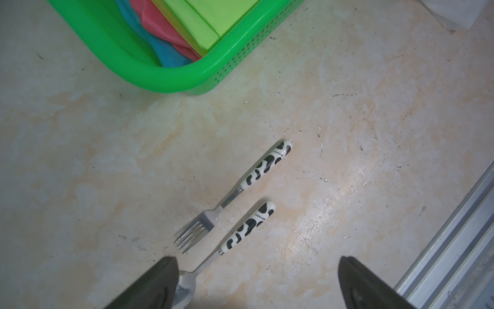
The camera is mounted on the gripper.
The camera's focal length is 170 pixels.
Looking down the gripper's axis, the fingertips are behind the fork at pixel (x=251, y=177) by 116 mm.
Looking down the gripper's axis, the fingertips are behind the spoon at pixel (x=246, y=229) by 86 mm.
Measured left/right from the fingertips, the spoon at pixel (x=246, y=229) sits 6 mm to the left.
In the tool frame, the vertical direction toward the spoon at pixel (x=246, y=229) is down.
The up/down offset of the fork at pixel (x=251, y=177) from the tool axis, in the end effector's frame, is 22 mm down.
